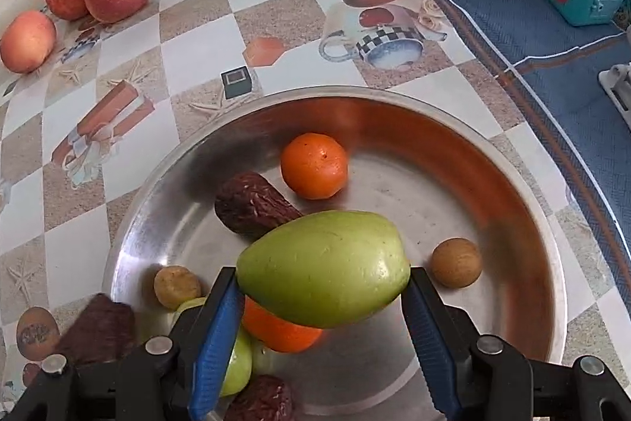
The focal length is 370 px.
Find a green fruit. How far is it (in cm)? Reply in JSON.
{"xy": [325, 276], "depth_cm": 9.8}
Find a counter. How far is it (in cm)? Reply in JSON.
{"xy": [179, 24], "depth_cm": 27.3}
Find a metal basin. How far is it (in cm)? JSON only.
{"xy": [500, 190], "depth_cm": 16.8}
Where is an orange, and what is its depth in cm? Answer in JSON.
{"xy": [280, 333], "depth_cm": 14.5}
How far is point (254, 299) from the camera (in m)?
0.108
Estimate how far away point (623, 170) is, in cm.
18.5
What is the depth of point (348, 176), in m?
0.205
